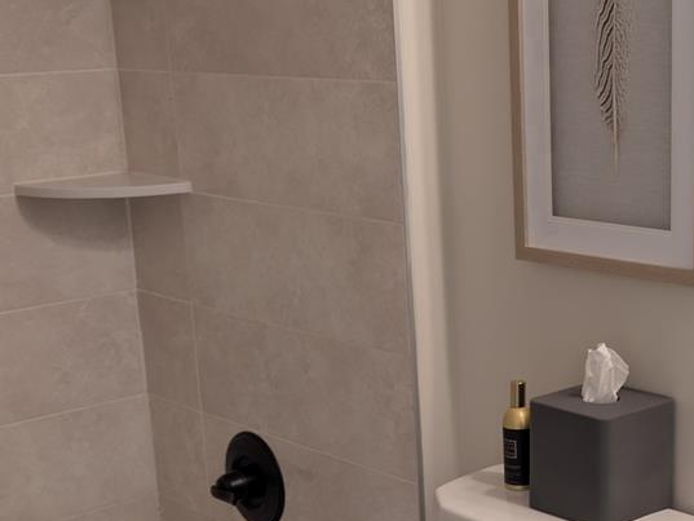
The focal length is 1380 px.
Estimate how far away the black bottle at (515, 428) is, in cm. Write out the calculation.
Edges: (517, 381), (516, 489)
True size ~ 15.1 cm
Size in the image = sqrt((517 - 516)**2 + (489 - 381)**2) = 108 px
Depth = focal length * true size / size in the image = 1380 * 15.1 / 108 = 192.9 cm
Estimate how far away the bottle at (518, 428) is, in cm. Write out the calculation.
Edges: (517, 380), (515, 489)
True size ~ 15.1 cm
Size in the image = sqrt((517 - 515)**2 + (489 - 380)**2) = 109 px
Depth = focal length * true size / size in the image = 1380 * 15.1 / 109 = 191.2 cm
